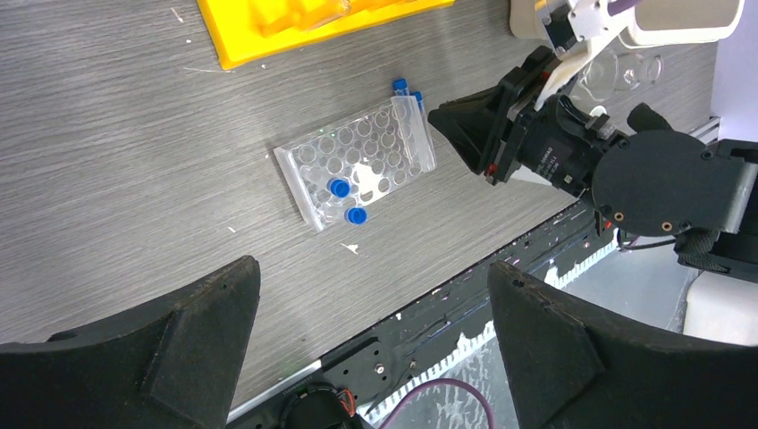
Which of the small blue-capped tube at column 401, row 89 or the blue cap at column 356, row 216 survives longer if the picture is cropped upward from its bottom? Answer in JSON. -> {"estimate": "the small blue-capped tube"}
On which side should I place a label so it sits over the yellow rack at column 256, row 27, right or left? Answer in JSON. -> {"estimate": "left"}
